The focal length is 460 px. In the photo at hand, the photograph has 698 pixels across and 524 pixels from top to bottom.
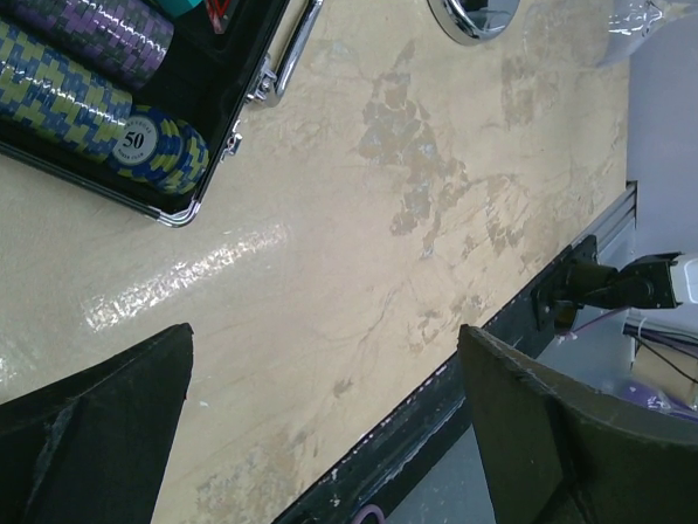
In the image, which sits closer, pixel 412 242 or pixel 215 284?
pixel 215 284

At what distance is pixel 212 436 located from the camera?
0.336 meters

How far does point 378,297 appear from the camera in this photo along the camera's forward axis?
0.431 metres

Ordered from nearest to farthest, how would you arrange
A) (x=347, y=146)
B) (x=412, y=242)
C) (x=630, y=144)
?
(x=347, y=146), (x=412, y=242), (x=630, y=144)

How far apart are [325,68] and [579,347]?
0.681m

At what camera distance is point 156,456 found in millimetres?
117

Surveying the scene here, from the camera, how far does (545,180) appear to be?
2.012 ft

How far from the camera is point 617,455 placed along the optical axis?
0.206 ft

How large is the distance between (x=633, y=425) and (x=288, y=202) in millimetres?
296

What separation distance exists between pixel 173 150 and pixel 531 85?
46.5 centimetres

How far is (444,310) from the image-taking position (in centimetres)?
50.7

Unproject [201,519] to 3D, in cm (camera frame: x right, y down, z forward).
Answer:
(-11.2, 19.5, 34.3)

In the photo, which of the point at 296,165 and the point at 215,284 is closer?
the point at 215,284

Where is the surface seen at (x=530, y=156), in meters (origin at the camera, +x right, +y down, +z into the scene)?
(0.229, -0.134, 0.574)

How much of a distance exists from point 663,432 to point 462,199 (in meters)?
0.444

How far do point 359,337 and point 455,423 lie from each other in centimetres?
21.6

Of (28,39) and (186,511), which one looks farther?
(186,511)

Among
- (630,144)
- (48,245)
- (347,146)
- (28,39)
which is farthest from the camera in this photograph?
(630,144)

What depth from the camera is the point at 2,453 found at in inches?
2.57

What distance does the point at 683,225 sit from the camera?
814mm

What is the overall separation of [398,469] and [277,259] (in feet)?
0.946

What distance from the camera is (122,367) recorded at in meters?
0.103

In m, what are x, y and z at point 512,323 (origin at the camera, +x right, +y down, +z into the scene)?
(0.220, 0.083, 0.613)
